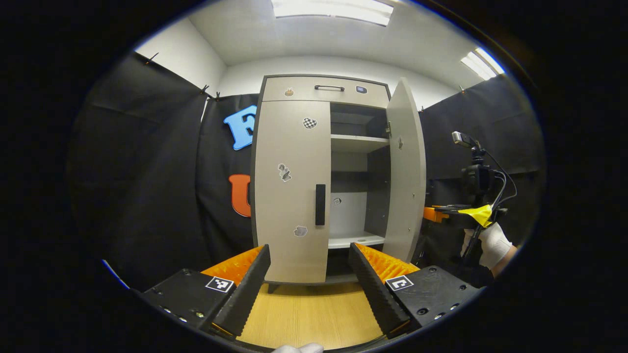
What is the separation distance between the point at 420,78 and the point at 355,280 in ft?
7.162

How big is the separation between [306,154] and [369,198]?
0.439 metres

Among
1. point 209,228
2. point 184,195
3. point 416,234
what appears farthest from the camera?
point 209,228

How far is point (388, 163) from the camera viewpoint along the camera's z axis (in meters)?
0.545

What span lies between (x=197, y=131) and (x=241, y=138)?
313 mm

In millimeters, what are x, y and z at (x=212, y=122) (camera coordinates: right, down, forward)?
(-677, -433, 842)

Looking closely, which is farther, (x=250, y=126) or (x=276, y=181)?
(x=250, y=126)

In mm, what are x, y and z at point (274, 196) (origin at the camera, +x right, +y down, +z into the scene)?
(-118, 65, 481)

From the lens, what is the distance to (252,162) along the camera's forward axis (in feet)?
1.545

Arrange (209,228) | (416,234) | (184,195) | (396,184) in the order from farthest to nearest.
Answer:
(209,228), (184,195), (396,184), (416,234)

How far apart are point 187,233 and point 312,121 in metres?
0.941

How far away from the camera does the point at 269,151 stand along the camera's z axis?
0.478 m

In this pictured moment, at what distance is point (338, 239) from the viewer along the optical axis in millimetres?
602

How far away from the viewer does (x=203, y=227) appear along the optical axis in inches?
31.83

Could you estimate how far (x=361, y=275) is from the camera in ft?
0.340

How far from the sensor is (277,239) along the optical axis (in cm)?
48.3

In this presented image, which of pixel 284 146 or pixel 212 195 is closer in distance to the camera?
pixel 284 146

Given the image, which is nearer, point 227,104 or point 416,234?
point 416,234

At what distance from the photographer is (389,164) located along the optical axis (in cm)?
53.6

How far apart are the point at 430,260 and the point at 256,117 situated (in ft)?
3.900

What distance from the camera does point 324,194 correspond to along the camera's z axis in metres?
0.483

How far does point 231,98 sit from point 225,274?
120.4 cm

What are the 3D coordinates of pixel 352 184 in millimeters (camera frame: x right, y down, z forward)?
(199, 34, 769)
